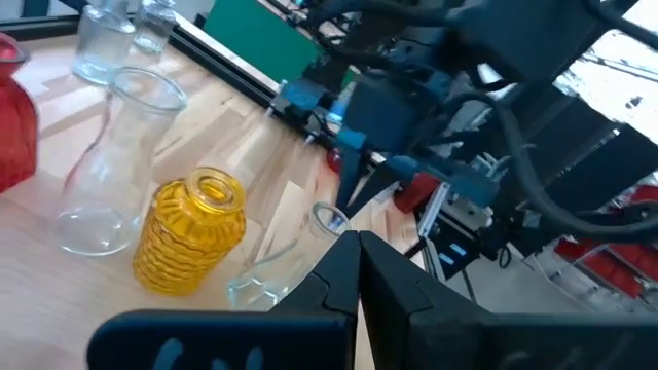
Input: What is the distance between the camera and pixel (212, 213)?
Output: 23.3 centimeters.
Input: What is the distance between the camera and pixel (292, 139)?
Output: 70.9 centimeters.
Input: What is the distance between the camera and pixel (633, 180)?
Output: 316.8 centimeters.
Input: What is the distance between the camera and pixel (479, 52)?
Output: 19.0 centimeters.
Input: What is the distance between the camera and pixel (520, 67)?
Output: 17.8 centimeters.
